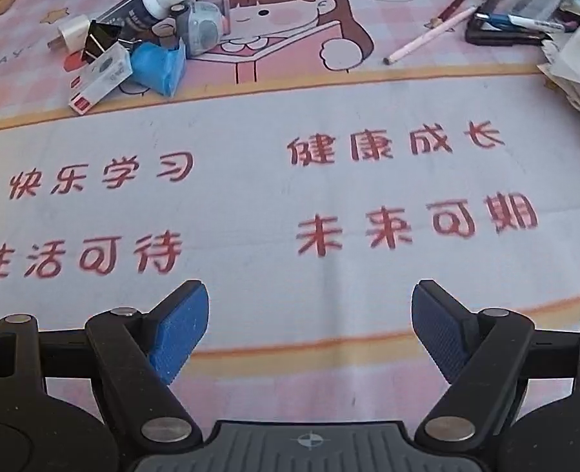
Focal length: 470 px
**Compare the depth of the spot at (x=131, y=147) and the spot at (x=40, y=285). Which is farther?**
spot at (x=131, y=147)

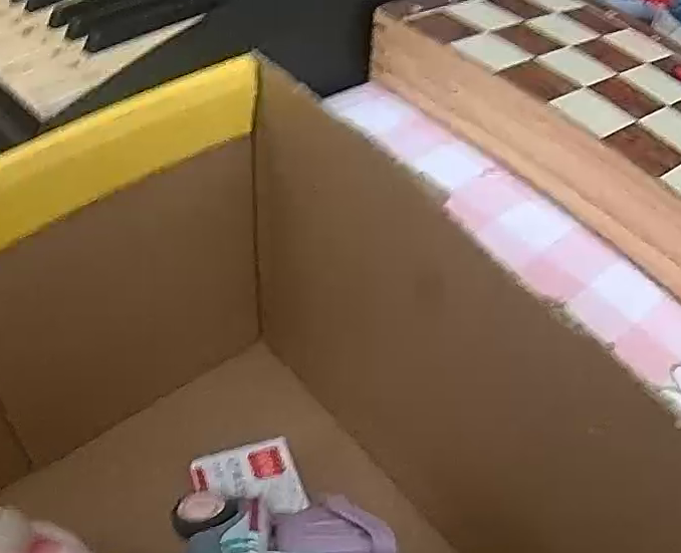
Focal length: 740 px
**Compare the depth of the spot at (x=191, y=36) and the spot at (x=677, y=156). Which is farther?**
spot at (x=191, y=36)

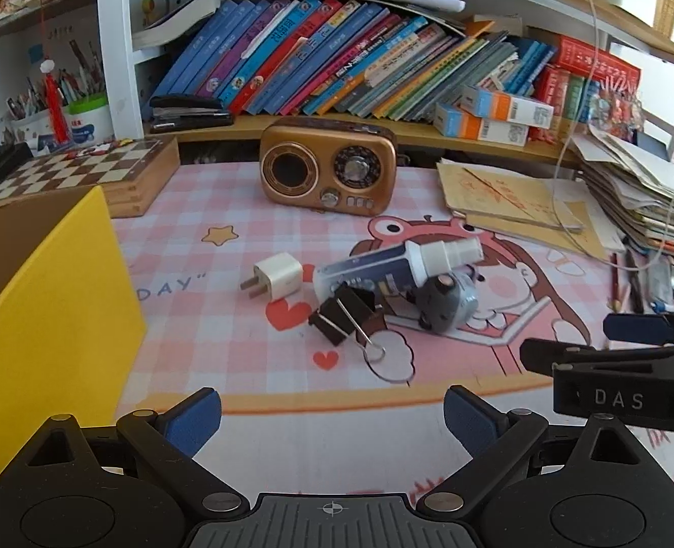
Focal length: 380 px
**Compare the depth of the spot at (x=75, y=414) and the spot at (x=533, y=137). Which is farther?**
spot at (x=533, y=137)

